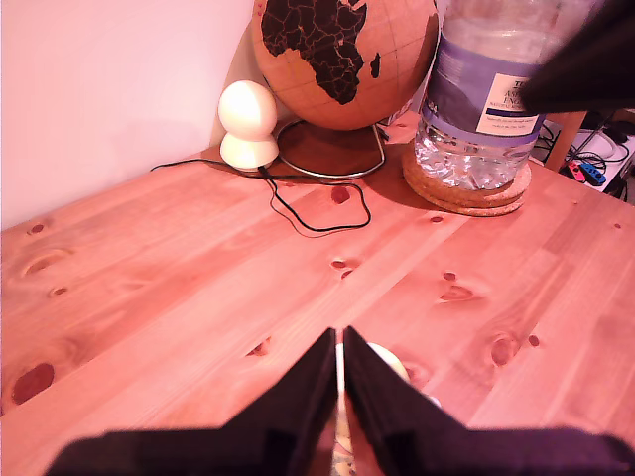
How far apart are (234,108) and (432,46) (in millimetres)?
261

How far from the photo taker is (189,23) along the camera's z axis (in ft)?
1.812

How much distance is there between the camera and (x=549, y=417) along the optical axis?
0.401 m

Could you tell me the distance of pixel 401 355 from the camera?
437 mm

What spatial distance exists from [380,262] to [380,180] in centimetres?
17.3

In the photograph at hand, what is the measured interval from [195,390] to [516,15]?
0.479 metres

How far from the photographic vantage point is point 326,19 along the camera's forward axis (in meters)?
0.496

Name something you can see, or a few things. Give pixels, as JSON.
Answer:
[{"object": "cup", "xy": [391, 358]}]

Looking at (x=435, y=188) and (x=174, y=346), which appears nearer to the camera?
(x=174, y=346)

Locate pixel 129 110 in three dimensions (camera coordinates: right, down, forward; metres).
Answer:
(-0.246, -0.169, 0.557)

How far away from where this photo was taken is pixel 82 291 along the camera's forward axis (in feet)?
1.508

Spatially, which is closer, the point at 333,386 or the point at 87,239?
the point at 333,386

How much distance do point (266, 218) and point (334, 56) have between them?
210 millimetres

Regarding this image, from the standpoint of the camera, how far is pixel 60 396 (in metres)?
0.376

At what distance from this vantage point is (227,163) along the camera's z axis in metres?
0.636

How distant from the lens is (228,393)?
15.43 inches

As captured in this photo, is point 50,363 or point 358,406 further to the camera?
point 50,363

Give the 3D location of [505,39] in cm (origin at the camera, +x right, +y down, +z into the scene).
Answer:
(18.6, -22.0, 47.5)
